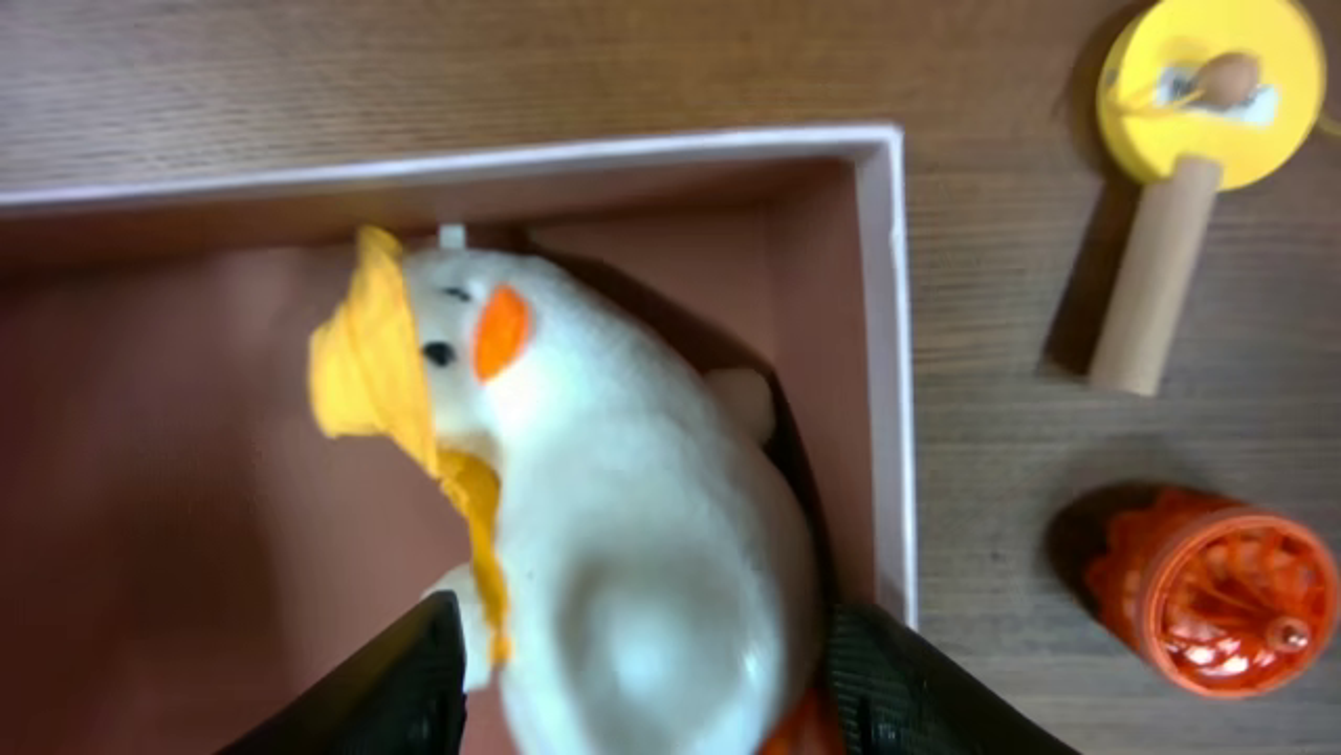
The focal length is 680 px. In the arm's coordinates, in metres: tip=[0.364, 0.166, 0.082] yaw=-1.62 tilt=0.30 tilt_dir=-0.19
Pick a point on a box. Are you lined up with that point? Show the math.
Box: at (225, 542)
Spot straight below the gripper: (658, 565)
Gap right in the picture ~ -0.117 m
Gap up in the picture ~ -0.024 m (measured in the arm's xy plane; from this camera angle, the point appears above the landing spot)
Picture right, in the arm's axes = (cos(yaw), sin(yaw)) = (cos(-1.62), sin(-1.62)) = (-0.049, -0.999)
Picture up, in the arm's axes = (-sin(yaw), cos(yaw)) = (0.999, -0.049)
Move = gap right * picture right + gap up * picture up = -0.117 * (-0.049, -0.999) + (-0.024) * (0.999, -0.049) = (-0.018, 0.118) m
Target = tip + move = (0.364, 0.166) + (-0.018, 0.118) = (0.346, 0.284) m
Distance to move = sqrt((-0.018)**2 + 0.118**2) = 0.119 m
Lined up (within 0.02 m)? 0.119 >= 0.02, so no
